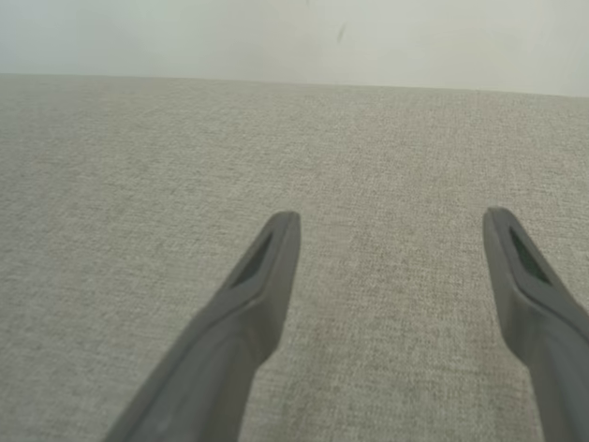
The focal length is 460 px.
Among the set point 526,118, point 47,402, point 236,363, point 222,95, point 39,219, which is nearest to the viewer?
point 236,363

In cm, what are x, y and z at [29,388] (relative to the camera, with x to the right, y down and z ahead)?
(-6.6, 4.3, 13.5)

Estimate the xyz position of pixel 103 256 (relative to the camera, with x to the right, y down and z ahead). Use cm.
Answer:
(-6.2, 1.2, 17.3)

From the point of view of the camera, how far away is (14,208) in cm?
20.1

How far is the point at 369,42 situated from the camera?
19.44 inches

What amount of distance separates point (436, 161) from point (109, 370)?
151 mm

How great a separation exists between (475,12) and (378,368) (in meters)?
0.433

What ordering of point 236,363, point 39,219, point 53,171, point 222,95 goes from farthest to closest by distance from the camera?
point 222,95, point 53,171, point 39,219, point 236,363

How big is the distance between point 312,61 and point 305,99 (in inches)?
10.39

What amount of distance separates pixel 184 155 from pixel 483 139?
0.486 feet

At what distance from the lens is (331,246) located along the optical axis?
164 mm

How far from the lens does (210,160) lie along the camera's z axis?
22.2 centimetres

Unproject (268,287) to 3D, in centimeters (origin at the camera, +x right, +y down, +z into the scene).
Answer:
(-0.4, 1.2, 8.8)

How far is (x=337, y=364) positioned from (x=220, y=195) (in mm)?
95

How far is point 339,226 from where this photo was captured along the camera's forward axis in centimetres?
17.3

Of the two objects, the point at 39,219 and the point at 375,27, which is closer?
the point at 39,219

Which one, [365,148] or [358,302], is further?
[365,148]

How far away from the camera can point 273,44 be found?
534mm

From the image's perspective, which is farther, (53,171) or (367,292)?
(53,171)

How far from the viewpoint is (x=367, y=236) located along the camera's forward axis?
0.166m

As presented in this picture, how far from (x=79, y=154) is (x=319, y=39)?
34.7cm

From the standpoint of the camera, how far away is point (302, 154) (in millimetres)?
223

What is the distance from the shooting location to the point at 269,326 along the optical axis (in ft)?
0.293
